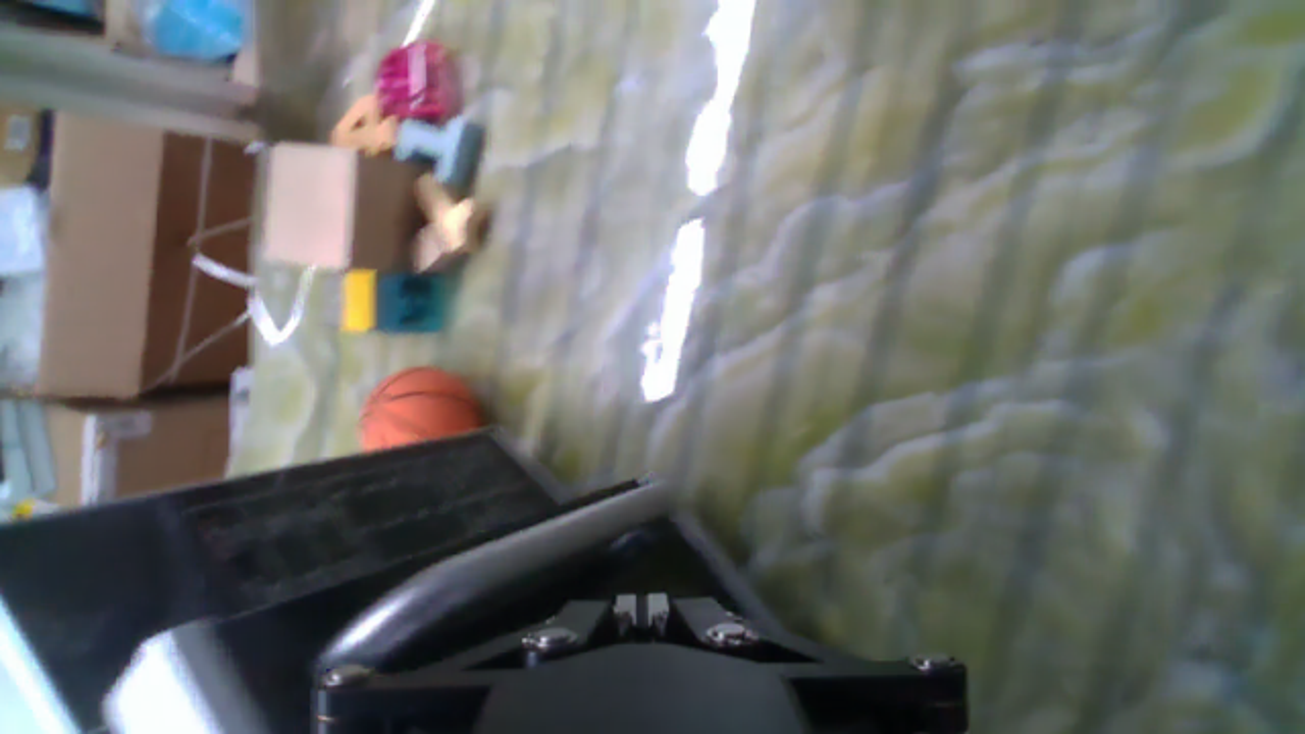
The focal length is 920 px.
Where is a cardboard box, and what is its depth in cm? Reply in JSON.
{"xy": [341, 215], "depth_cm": 47.4}
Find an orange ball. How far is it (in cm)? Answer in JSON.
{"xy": [419, 408], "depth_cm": 46.5}
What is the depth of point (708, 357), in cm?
44.2
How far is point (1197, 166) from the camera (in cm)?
34.3
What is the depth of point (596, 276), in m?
0.471
